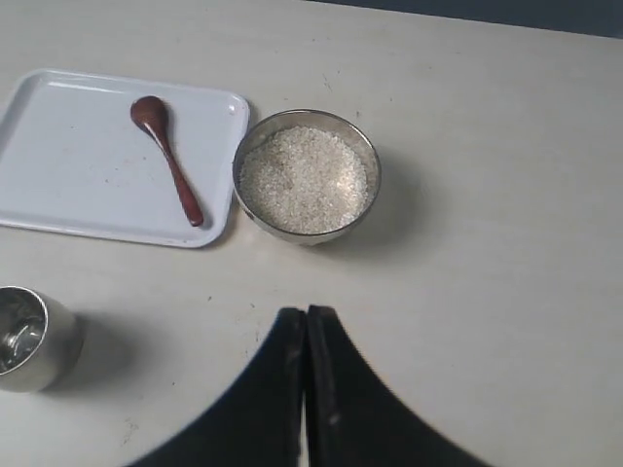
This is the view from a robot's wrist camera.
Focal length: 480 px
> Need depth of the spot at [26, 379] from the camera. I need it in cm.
35.8 cm
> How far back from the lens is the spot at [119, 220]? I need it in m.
0.477 m
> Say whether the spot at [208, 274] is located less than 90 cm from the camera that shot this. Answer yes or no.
Yes
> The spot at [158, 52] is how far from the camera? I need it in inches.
22.9 in
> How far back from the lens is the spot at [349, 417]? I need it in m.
0.071 m
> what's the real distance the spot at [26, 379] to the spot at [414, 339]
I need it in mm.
315 mm
